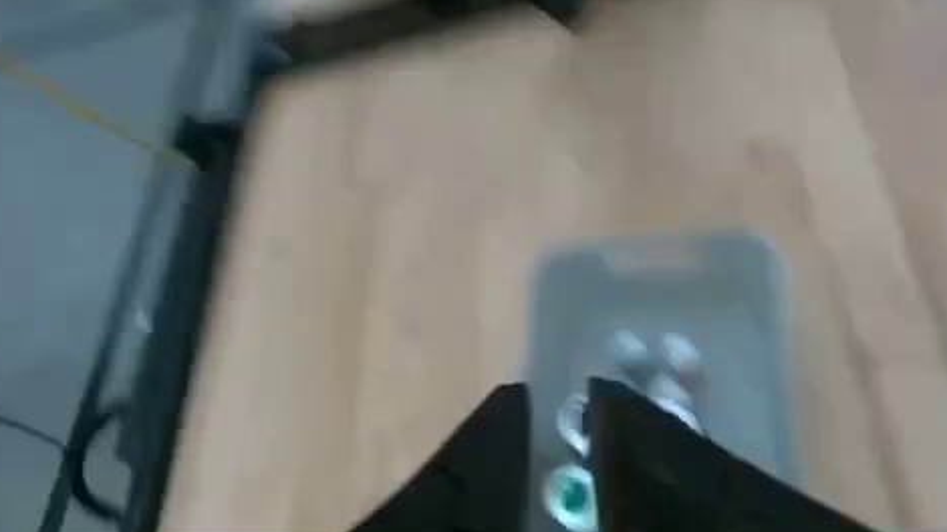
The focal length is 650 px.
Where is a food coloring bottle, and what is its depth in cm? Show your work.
Location: (567, 500)
Edges: (565, 466), (572, 531)
Size in pixels = √((572 − 565)² + (531 − 466)²) = 65 px
Physical size ≈ 2.8 cm
Depth = focal length × physical size ÷ size in pixels = 650 × 2.8 ÷ 65 = 28.0 cm
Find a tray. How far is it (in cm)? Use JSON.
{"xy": [728, 277], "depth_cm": 42.6}
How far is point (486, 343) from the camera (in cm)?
46.0
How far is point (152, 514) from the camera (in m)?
0.481
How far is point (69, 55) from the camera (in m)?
2.501
